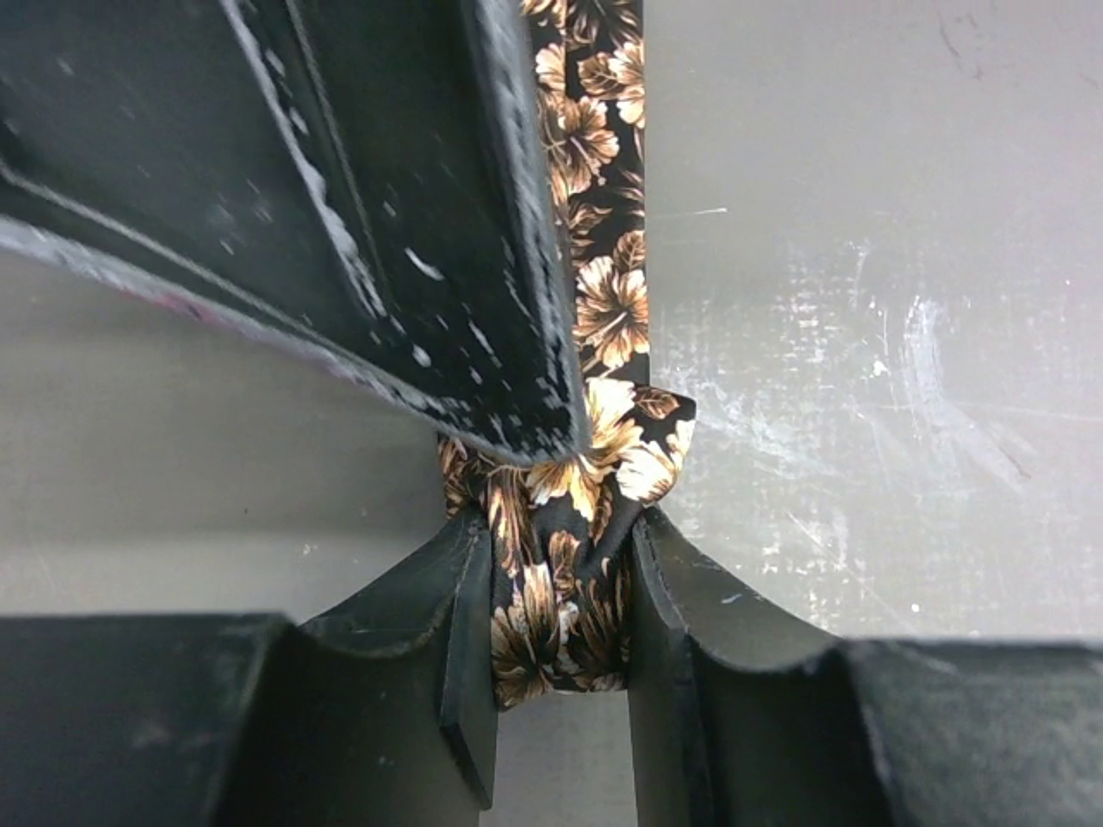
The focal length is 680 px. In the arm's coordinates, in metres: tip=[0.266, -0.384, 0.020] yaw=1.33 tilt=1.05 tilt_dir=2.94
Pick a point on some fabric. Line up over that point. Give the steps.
Fabric: at (560, 517)
Where the gripper would land: (564, 501)
Gap right in the image ~ 0.002 m
Gap up in the image ~ -0.005 m
Image right, in the arm's axes = (cos(yaw), sin(yaw)) = (cos(1.33), sin(1.33)) = (0.238, 0.971)
Image up, in the arm's axes = (-sin(yaw), cos(yaw)) = (-0.971, 0.238)
Move = gap right * image right + gap up * image up = 0.002 * (0.238, 0.971) + (-0.005) * (-0.971, 0.238) = (0.005, 0.001) m
Target = tip + move = (0.266, -0.384) + (0.005, 0.001) = (0.271, -0.383) m
Length of the move = sqrt(0.005**2 + 0.001**2) = 0.005 m
Already lined up (within 0.02 m)? 0.005 < 0.02, so yes
